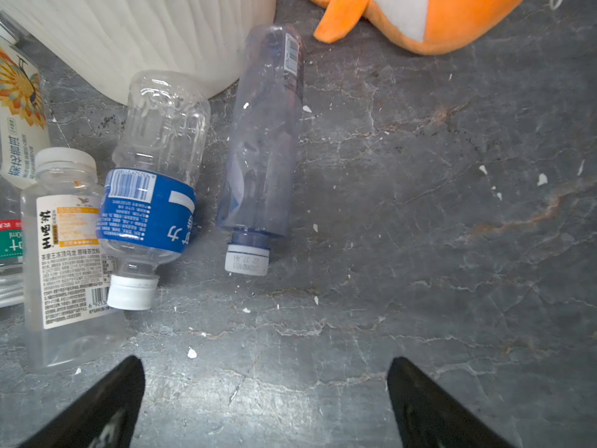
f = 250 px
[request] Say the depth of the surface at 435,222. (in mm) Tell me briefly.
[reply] The surface at 435,222 appears at a camera distance of 229 mm.
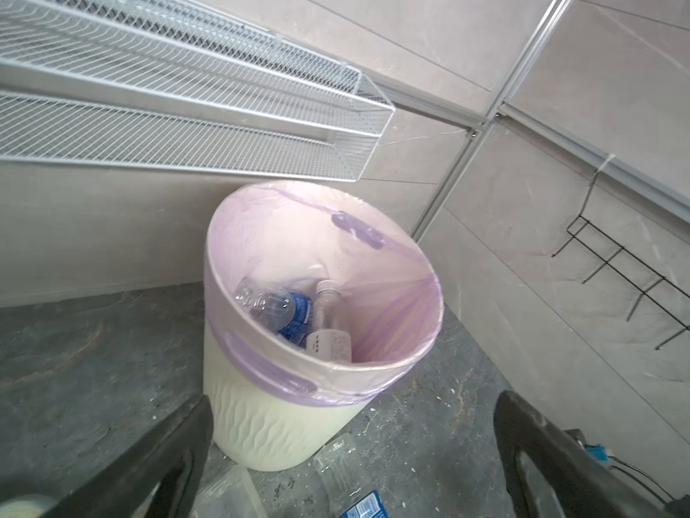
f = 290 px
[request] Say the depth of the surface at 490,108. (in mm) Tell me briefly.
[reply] The surface at 490,108 appears at a camera distance of 706 mm.
